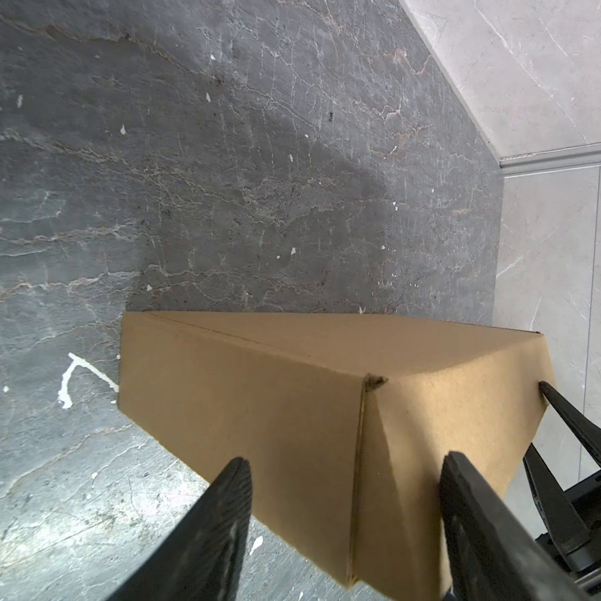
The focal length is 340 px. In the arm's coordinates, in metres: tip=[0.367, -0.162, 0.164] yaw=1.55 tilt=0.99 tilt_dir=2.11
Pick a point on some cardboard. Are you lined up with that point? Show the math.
Cardboard: pixel (345, 401)
Spot straight below the gripper: (346, 477)
Offset right in the image ≈ -0.007 m
Offset up in the image ≈ 0.023 m
Image right, in the arm's axes = (cos(yaw), sin(yaw)) = (cos(1.55), sin(1.55)) = (0.021, 1.000)
Image up, in the arm's axes = (-sin(yaw), cos(yaw)) = (-1.000, 0.021)
Move = offset right * image right + offset up * image up = -0.007 * (0.021, 1.000) + 0.023 * (-1.000, 0.021) = (-0.023, -0.007) m
Target = tip + move = (0.367, -0.162) + (-0.023, -0.007) = (0.344, -0.169) m
Length of the move = sqrt((-0.023)^2 + (-0.007)^2) = 0.024 m
Lined up (within 0.02 m)? 0.024 >= 0.02, so no
